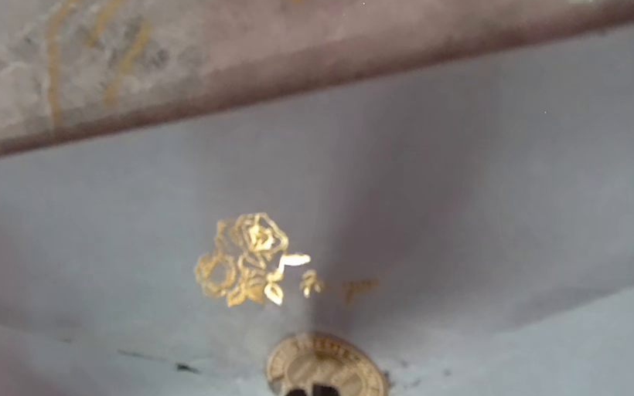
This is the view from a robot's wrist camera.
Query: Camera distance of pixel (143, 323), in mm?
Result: 116mm
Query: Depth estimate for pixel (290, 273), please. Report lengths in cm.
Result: 10.0cm
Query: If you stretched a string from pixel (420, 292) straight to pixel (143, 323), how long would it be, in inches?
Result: 2.4in
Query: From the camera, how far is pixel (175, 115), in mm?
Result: 88mm
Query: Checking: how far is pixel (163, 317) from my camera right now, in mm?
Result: 113mm
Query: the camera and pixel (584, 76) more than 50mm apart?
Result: Yes
